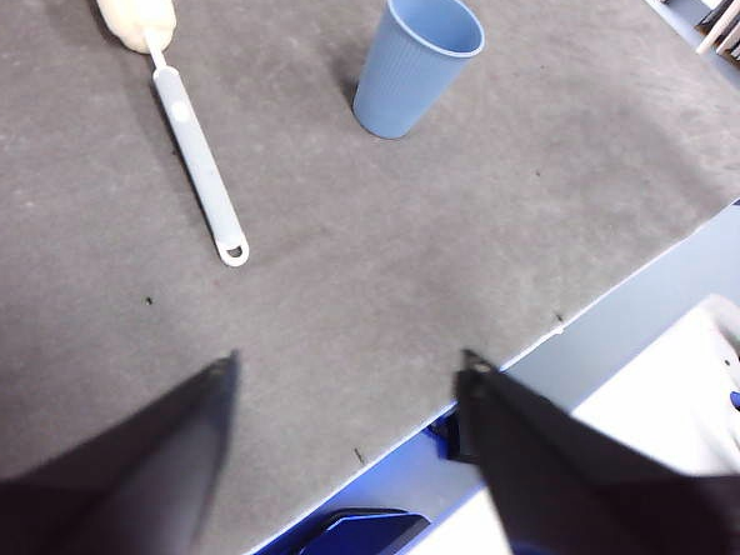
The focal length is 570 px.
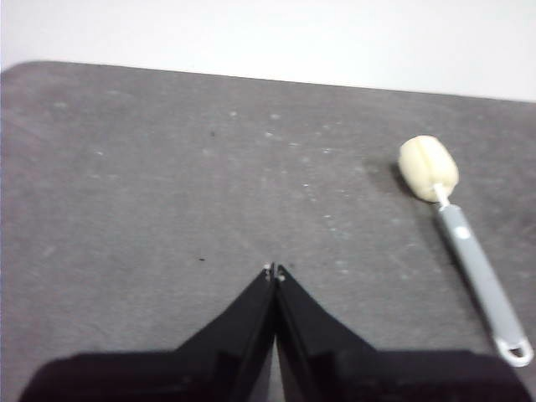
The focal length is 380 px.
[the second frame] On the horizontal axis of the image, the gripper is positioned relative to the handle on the left.
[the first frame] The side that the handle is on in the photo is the left.
